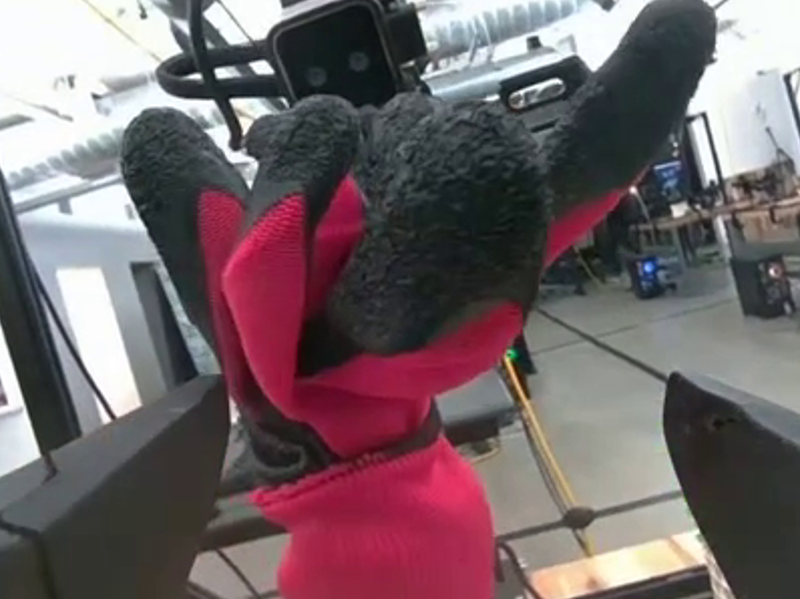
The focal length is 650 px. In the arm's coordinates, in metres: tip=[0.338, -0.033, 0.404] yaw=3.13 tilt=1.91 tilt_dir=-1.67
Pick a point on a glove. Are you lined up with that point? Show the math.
Glove: pixel (394, 286)
Going straight down, the gripper lands at: (451, 400)
Error right in the picture ≈ -0.004 m
Error up in the picture ≈ 0.003 m
Picture right, in the arm's axes = (cos(yaw), sin(yaw)) = (cos(3.13), sin(3.13)) = (-1.000, 0.012)
Picture up, in the arm's axes = (-sin(yaw), cos(yaw)) = (-0.012, -1.000)
Move = error right × picture right + error up × picture up = -0.004 × (-1.000, 0.012) + 0.003 × (-0.012, -1.000) = (0.004, -0.003) m
New position = tip + move = (0.338, -0.033) + (0.004, -0.003) = (0.342, -0.036) m
Length of the move = √(0.004² + (-0.003)²) = 0.005 m
Lined up (within 0.02 m)? 0.005 < 0.02, so yes
